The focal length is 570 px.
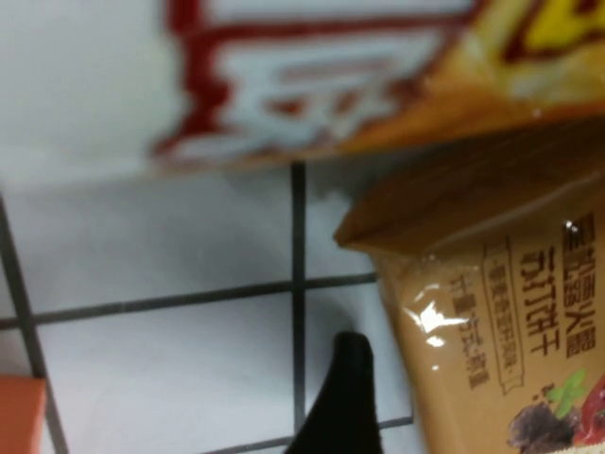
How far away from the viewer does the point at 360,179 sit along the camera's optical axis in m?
0.12

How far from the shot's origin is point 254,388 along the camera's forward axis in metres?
0.13

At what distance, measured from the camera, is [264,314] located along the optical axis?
124 mm

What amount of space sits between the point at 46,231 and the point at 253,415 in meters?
0.06

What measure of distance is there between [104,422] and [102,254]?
0.131 ft

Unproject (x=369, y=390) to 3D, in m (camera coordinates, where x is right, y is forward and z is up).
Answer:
(0.011, 0.087, -0.024)

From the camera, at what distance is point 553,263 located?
0.10 metres

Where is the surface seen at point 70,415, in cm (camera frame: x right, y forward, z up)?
(-4.9, 12.3, -3.9)

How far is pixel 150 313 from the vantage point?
0.386ft

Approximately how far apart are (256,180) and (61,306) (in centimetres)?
4.6

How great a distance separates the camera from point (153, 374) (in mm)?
123

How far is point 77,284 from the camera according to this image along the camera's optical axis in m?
0.11

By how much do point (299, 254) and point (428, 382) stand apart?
0.118 ft

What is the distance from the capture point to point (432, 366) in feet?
0.35

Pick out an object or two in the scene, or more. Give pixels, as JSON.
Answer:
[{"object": "brown packet", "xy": [501, 313]}]
